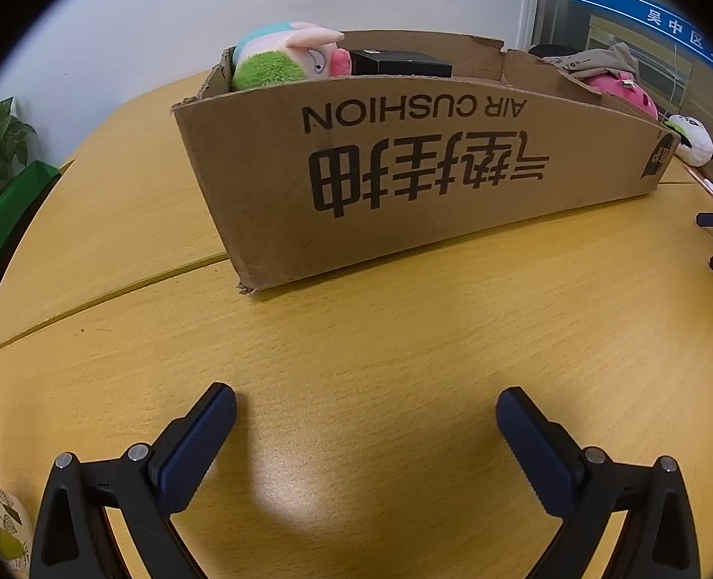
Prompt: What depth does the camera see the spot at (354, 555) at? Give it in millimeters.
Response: roughly 79 millimeters

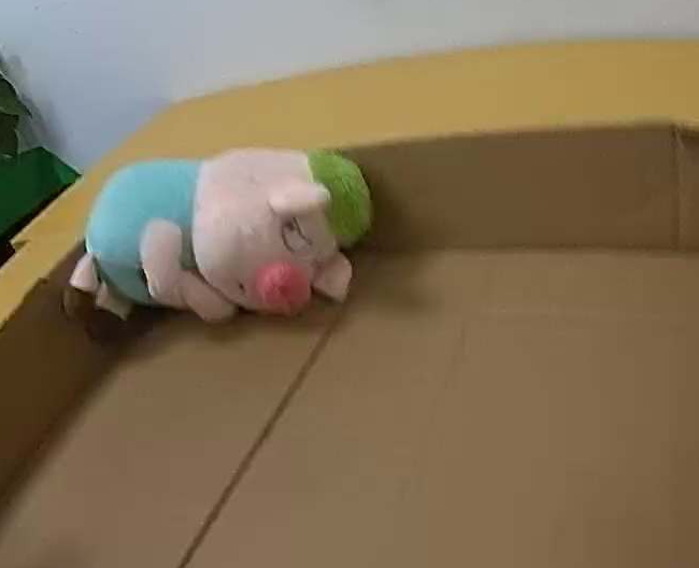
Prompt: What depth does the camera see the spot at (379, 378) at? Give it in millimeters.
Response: roughly 350 millimeters

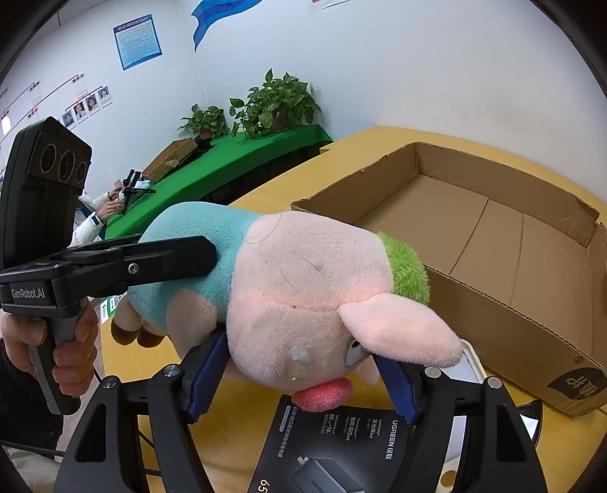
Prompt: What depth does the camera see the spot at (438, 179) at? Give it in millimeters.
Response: roughly 386 millimeters

